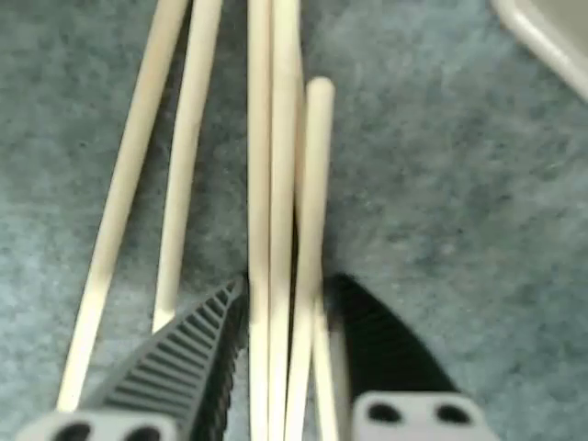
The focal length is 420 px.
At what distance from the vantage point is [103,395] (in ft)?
0.263

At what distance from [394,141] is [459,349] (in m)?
0.085

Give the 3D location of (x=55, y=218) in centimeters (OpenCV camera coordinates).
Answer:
(-7.2, 0.0, 13.1)

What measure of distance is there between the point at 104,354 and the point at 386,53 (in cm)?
13.7

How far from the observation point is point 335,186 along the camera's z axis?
0.405ft

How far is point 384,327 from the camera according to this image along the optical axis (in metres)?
0.100

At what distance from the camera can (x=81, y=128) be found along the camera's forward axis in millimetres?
120

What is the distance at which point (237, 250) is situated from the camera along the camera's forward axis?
14.2cm

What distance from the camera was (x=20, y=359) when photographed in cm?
15.4

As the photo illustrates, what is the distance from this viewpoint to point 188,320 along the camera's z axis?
0.340ft

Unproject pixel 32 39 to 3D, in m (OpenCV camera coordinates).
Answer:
(-0.066, -0.046, 0.109)

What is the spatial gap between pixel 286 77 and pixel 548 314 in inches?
4.87

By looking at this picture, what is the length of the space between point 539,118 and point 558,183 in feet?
0.074

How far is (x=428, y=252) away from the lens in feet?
0.442

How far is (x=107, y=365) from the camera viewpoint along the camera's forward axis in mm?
155

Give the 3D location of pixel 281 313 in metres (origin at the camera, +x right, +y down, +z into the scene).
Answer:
(-0.002, 0.030, 0.131)

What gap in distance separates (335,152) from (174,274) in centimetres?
6.4
